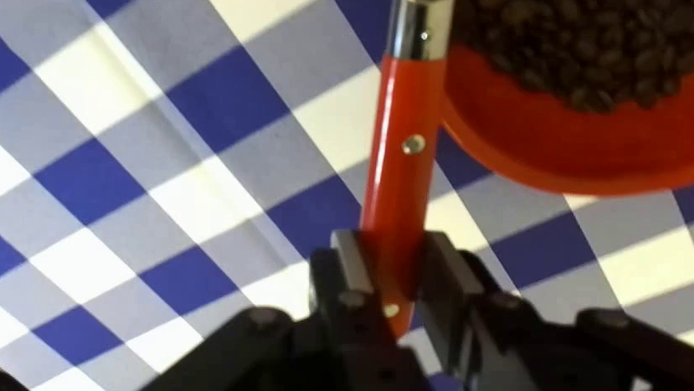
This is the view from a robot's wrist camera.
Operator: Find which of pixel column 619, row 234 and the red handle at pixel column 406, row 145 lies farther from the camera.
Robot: pixel column 619, row 234
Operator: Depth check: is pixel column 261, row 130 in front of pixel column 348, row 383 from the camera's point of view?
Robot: no
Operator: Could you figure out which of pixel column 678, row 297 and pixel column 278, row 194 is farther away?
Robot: pixel column 678, row 297
